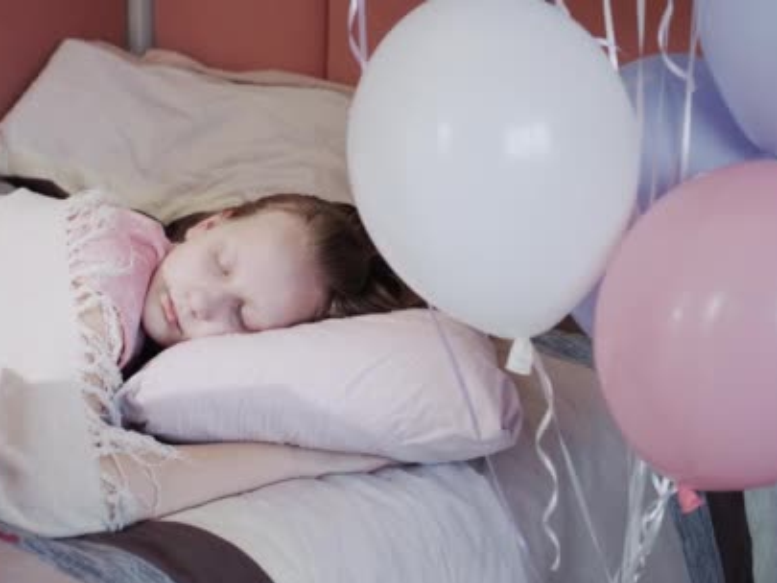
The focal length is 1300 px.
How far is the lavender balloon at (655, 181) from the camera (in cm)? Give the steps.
Edges: (747, 138), (571, 317)
True size ≈ 20.7 cm
Size in pixels = √((747 − 571)² + (317 − 138)²) = 251 px
Depth = focal length × true size / size in pixels = 1300 × 20.7 / 251 = 107.2 cm
